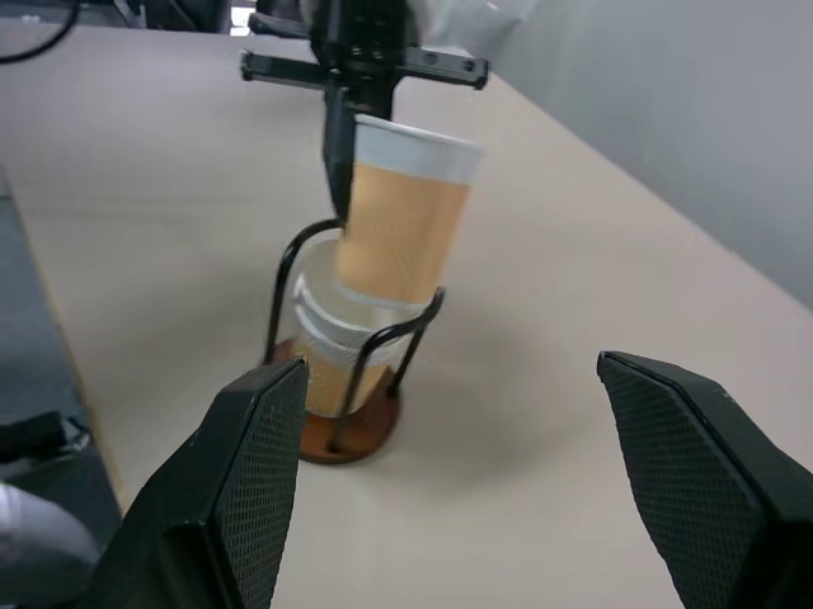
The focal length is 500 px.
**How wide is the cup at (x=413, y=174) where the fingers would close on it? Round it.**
0.05 m

